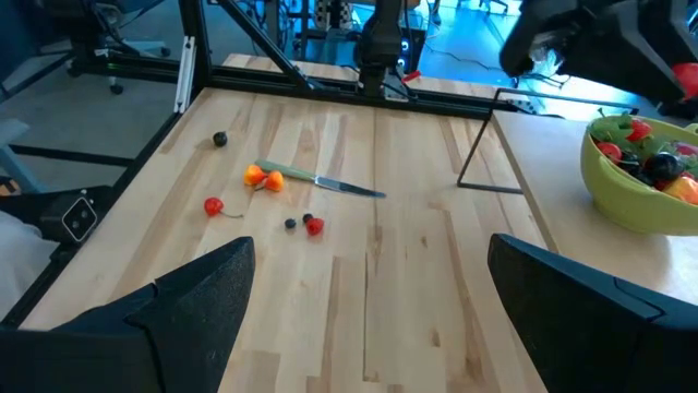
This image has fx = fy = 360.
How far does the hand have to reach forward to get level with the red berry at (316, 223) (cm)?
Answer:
35.2
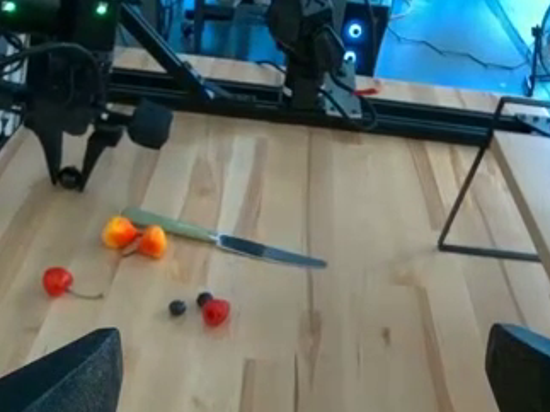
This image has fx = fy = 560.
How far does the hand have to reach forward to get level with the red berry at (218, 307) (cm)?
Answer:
35.2
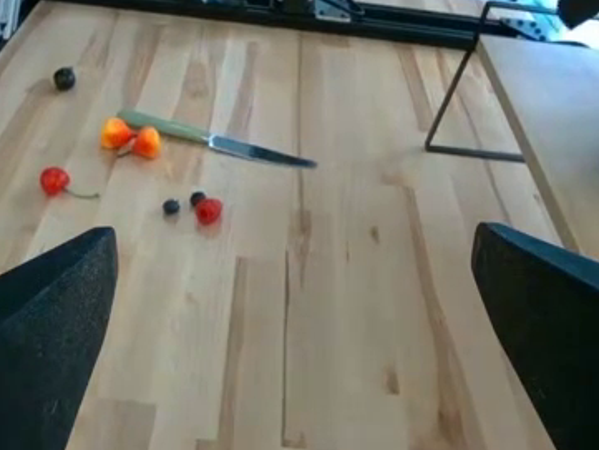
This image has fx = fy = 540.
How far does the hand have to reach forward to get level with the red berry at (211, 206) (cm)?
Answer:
35.2
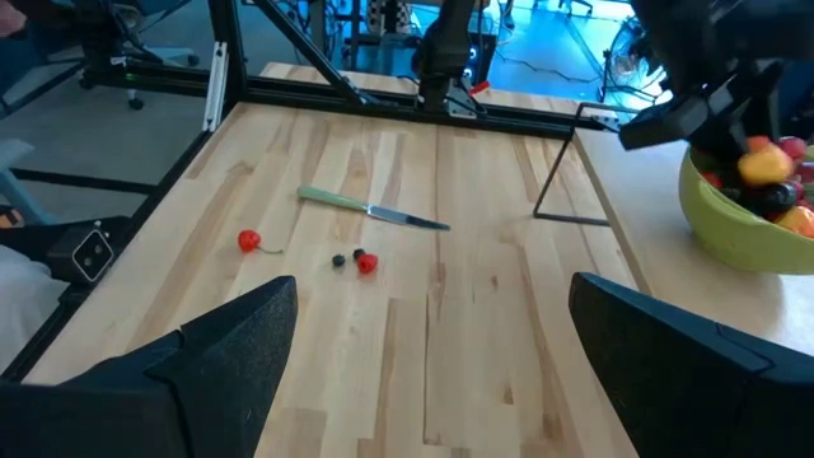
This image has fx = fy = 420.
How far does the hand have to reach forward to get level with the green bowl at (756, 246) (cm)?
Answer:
18.0
